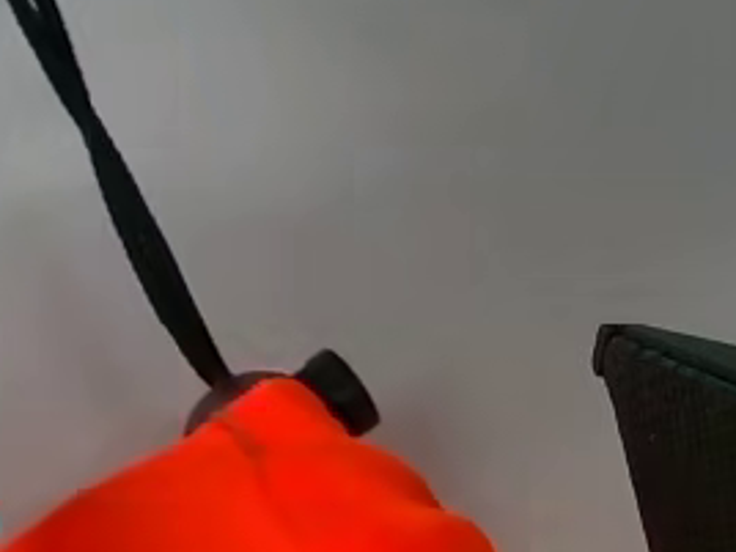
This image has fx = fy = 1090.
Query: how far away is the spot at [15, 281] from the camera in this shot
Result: About 0.141 m.
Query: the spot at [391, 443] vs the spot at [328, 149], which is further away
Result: The spot at [328, 149].
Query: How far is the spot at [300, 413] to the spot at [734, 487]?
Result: About 0.050 m.
